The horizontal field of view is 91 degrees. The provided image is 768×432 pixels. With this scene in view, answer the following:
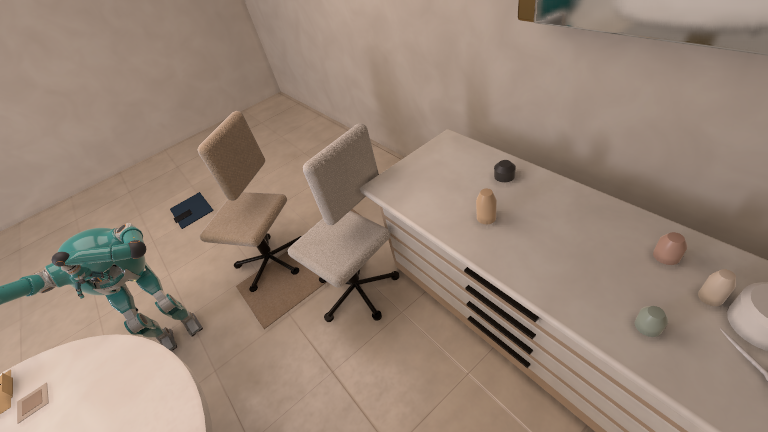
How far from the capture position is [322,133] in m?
4.621

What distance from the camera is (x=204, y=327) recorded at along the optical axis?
286.0 cm

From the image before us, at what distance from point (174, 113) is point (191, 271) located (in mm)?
2726

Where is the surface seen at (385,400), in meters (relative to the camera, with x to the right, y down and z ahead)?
(0.009, 1.094, 2.229)

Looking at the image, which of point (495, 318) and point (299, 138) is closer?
point (495, 318)

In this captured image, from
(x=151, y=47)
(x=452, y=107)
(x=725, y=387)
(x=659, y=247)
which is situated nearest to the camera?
(x=725, y=387)

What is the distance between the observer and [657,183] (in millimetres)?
2006

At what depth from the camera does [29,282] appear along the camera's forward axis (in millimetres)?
1971

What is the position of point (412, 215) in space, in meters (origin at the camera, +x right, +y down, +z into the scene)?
(0.160, -0.003, 2.107)

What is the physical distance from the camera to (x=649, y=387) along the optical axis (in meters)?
1.295

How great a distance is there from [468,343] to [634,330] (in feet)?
3.611

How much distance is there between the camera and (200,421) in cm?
153.7

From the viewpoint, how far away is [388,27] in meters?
2.991

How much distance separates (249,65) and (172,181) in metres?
2.013

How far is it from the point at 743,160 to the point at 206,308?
11.215ft

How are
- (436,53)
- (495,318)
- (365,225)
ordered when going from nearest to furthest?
(495,318) < (365,225) < (436,53)

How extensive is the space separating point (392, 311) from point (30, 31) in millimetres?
4620

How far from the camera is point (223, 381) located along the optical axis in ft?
8.244

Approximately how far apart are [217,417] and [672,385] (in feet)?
7.824

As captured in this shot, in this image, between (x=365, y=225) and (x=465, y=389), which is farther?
(x=365, y=225)

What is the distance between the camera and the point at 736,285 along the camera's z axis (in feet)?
4.865

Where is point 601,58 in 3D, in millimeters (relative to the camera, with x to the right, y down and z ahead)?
(1082, -784, 1871)

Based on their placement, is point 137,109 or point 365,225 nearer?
point 365,225
